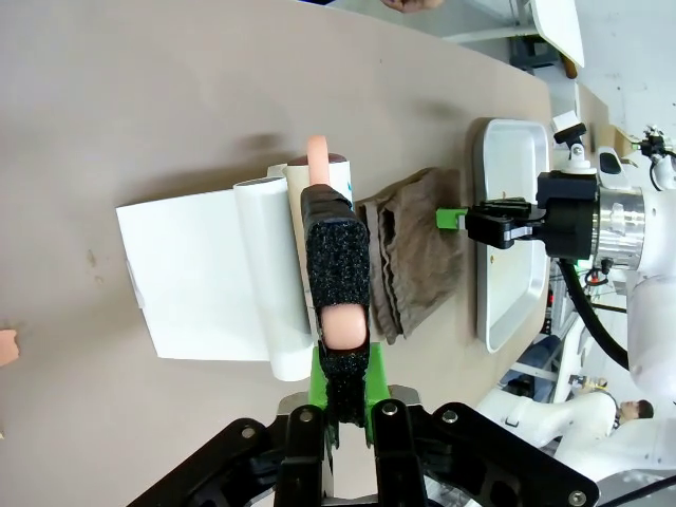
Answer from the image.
The spot at x=388, y=356 sits 41 cm from the camera.
The range from the camera to the spot at x=151, y=479 is 23 cm.
In camera coordinates, the spot at x=18, y=255 has a depth of 16 cm.
